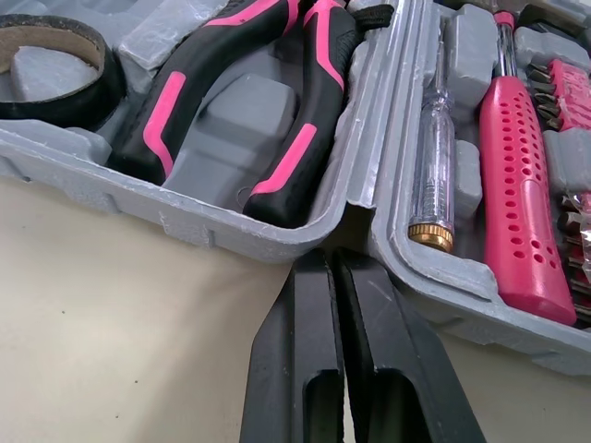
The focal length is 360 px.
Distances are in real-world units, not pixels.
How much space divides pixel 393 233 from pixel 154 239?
0.060 m

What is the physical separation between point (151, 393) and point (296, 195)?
0.182 ft

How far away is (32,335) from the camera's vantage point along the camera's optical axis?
80 millimetres

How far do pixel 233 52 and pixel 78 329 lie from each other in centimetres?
8.9

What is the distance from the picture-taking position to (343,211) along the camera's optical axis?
8.9 cm

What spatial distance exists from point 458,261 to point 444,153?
0.039m

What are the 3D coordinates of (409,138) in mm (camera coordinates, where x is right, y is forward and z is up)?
(32, 105, 25)

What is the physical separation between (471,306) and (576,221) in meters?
0.056

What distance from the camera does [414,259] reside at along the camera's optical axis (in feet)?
0.273

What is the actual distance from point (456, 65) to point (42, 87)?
0.135 metres

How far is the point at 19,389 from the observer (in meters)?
0.074

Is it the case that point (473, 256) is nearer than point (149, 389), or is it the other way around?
point (149, 389)

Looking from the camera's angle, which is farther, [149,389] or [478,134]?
[478,134]

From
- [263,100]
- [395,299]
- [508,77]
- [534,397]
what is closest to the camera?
[395,299]

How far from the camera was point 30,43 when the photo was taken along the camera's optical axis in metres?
0.102

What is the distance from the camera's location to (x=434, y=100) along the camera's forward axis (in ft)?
0.412

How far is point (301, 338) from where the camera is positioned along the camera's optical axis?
0.062 metres

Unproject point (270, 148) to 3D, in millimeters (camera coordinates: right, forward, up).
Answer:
(-9, 111, 23)

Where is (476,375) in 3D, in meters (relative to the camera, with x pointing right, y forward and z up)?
(0.045, 0.092, -0.038)

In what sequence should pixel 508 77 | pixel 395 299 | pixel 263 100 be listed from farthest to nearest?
pixel 508 77
pixel 263 100
pixel 395 299

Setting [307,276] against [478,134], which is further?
[478,134]

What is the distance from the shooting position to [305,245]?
0.083m

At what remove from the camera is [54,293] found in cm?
8.4
